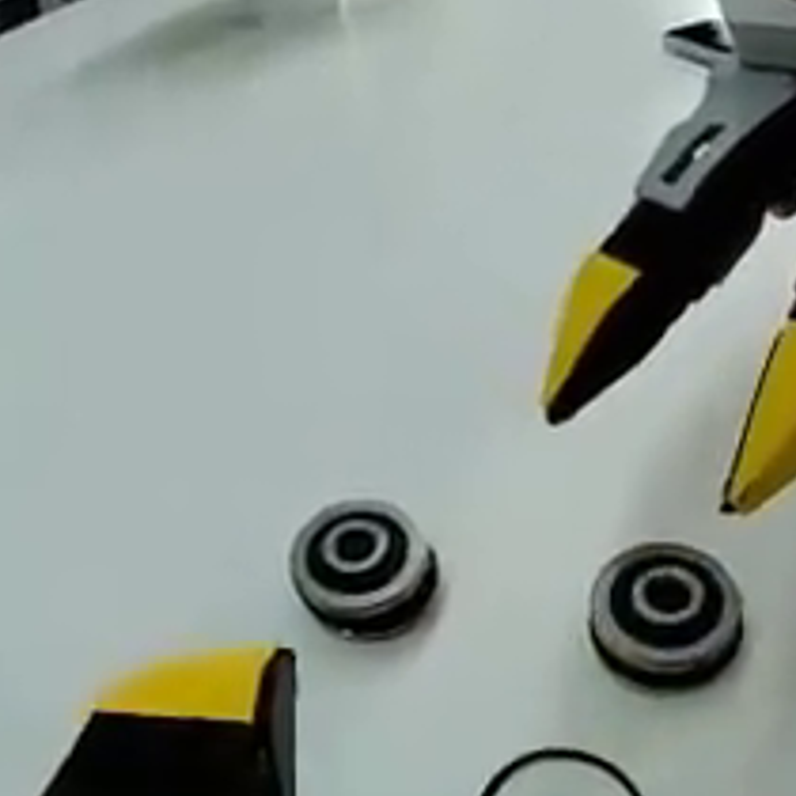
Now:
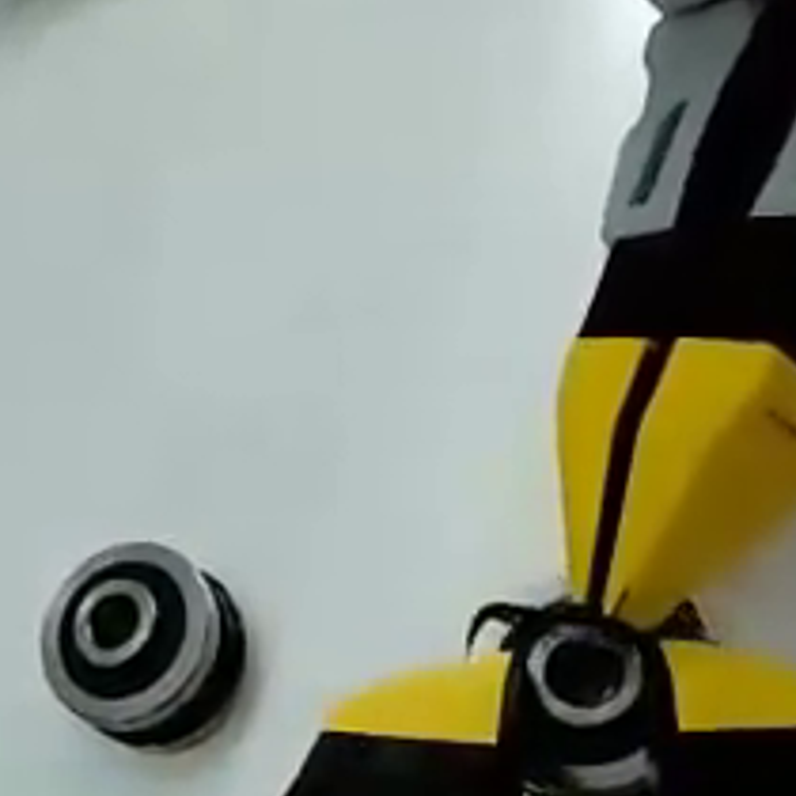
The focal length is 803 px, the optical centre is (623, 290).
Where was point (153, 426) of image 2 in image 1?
[365, 426]
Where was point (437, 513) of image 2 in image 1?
[578, 506]
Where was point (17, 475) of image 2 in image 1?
[245, 446]
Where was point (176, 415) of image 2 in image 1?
[384, 421]
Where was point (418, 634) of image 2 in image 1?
[560, 579]
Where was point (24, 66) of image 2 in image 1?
[206, 111]
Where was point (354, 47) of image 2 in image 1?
[514, 156]
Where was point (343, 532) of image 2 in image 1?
[511, 511]
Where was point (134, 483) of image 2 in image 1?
[350, 463]
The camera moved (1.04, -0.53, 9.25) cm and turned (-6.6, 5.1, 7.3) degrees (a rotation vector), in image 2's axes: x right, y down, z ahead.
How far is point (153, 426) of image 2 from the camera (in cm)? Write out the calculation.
In image 1: (365, 426)
Lens distortion: too large to triangulate
Estimated depth ≈ 18.6 cm
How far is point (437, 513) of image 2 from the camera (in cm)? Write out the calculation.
In image 1: (578, 506)
Lens distortion: too large to triangulate
Estimated depth ≈ 16.8 cm
